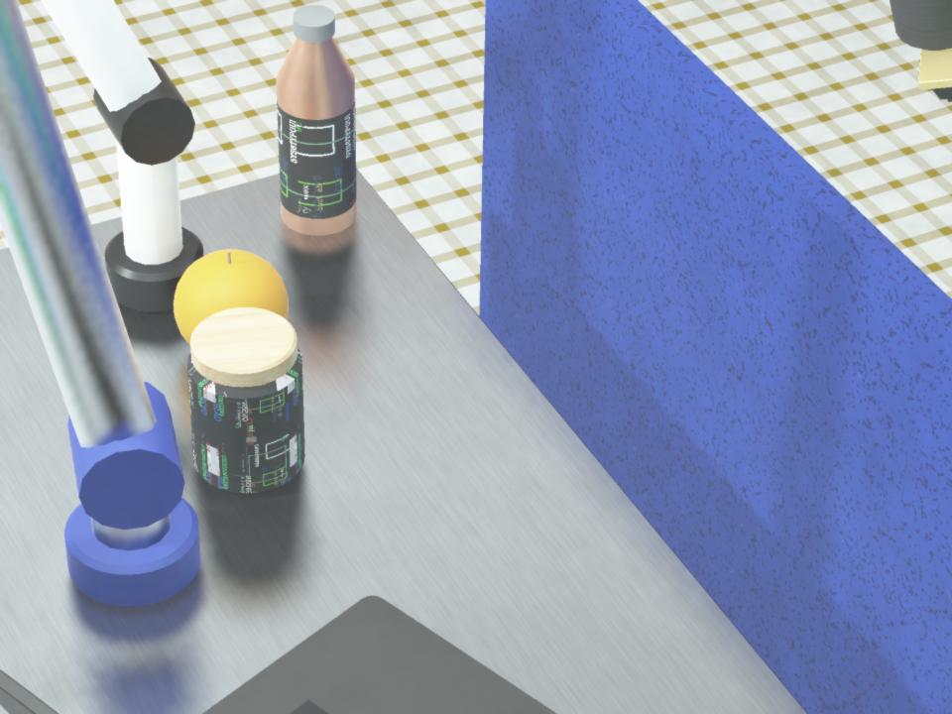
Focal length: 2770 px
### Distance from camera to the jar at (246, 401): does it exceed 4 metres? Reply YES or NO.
NO.

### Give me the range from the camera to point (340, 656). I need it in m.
1.70

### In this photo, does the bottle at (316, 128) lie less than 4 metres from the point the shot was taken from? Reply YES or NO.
YES.

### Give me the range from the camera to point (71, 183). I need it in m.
1.58

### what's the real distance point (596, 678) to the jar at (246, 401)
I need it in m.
0.29

